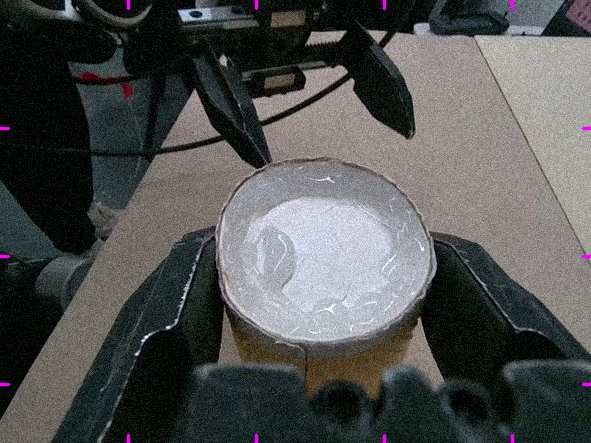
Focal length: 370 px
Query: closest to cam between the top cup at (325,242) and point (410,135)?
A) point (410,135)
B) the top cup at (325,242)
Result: B
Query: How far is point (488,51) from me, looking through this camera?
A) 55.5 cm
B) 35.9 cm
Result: A
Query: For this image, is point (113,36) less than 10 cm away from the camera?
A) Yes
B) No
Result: B
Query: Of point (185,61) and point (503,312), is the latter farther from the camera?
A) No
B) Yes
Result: A
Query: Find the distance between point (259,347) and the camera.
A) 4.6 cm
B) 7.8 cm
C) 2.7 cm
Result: B
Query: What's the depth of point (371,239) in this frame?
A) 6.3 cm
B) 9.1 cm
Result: B
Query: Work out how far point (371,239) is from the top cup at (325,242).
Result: 1.2 cm
